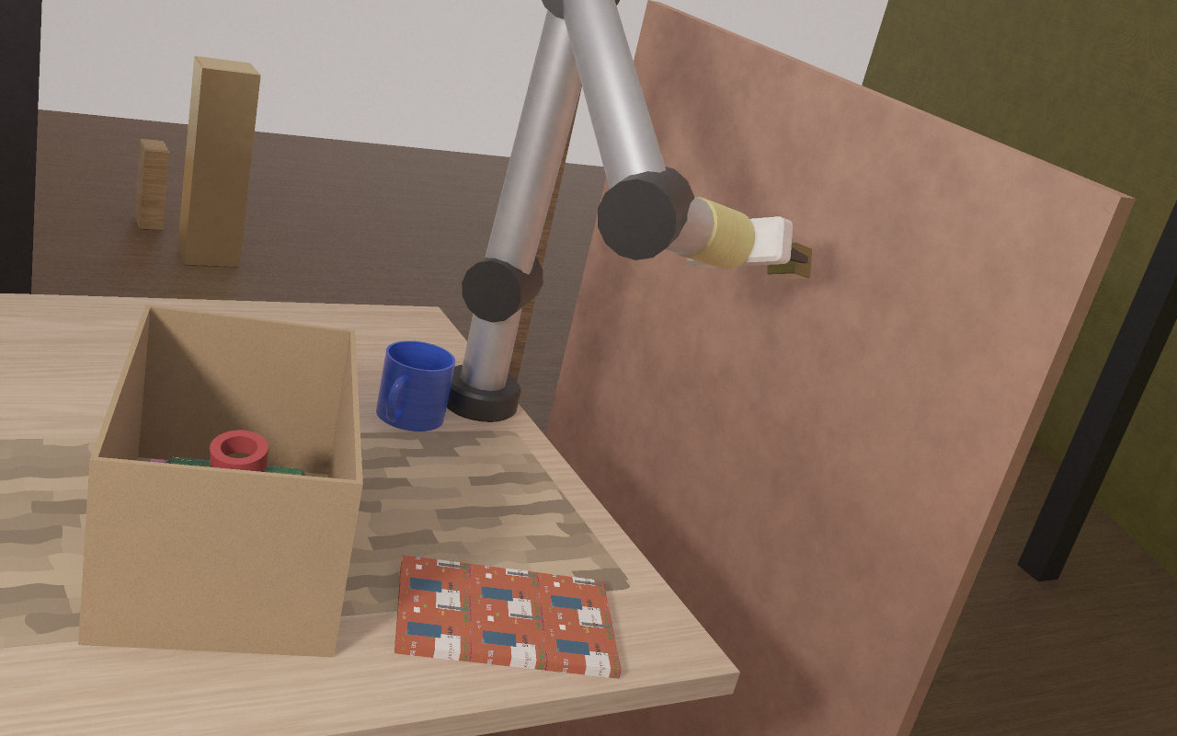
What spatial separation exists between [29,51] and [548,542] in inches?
77.58

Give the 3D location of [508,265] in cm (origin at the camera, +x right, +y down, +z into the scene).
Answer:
(-9.3, -12.0, 136.5)

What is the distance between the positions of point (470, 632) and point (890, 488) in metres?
0.493

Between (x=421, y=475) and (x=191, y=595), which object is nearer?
(x=191, y=595)

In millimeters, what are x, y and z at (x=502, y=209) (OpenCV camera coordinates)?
(-100, -185, 1354)

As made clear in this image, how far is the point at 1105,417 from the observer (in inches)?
116.86

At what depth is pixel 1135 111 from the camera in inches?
149.36

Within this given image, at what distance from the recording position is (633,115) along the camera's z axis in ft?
3.702

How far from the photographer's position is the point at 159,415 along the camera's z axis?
1.168 m

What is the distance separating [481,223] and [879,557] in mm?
3875

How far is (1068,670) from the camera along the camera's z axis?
2782 millimetres

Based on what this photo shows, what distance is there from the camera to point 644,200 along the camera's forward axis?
1.057 m

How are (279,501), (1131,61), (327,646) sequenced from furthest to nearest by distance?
1. (1131,61)
2. (327,646)
3. (279,501)

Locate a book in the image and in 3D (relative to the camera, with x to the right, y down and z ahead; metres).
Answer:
(505, 617), at (-0.076, 0.229, 1.065)

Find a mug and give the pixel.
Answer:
(415, 387)

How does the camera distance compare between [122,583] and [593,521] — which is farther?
[593,521]

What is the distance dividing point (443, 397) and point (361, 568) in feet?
1.045

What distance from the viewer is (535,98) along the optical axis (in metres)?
1.296

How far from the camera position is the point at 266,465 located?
104.8 centimetres
